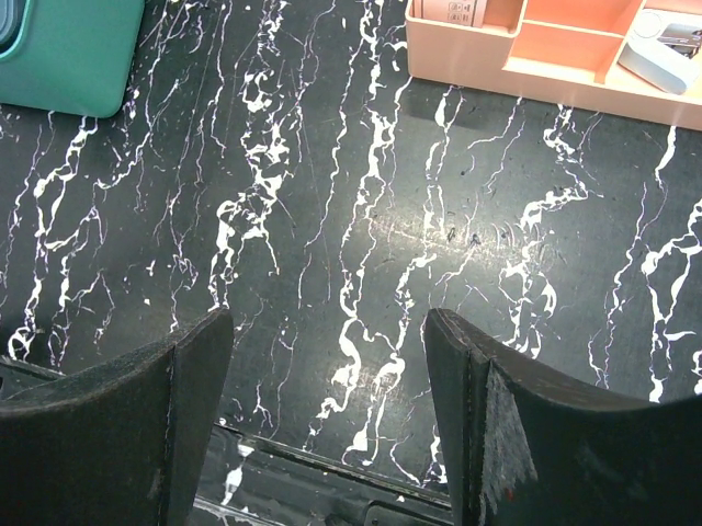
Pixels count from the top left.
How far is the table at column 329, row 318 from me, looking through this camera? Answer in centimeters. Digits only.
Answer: 40.7
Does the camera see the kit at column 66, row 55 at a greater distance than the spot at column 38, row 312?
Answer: No.
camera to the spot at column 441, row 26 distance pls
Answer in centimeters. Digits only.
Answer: 31.9
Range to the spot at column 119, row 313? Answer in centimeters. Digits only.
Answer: 44.0
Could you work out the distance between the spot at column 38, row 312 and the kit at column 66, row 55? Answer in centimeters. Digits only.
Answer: 26.2
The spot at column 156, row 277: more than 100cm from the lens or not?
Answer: No.
